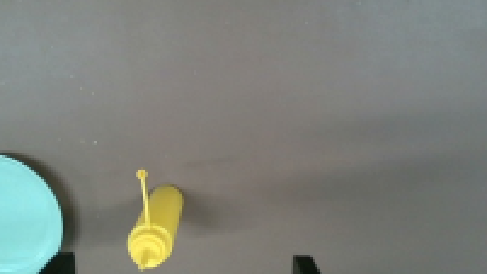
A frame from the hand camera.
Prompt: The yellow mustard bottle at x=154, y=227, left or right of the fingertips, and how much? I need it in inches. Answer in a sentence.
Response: The lateral shift required before the jaws line up with the yellow mustard bottle at x=154, y=227 is 1.9 inches to the left.

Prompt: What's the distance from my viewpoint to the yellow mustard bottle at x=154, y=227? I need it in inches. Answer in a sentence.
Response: The yellow mustard bottle at x=154, y=227 sits 15.2 inches from the camera.

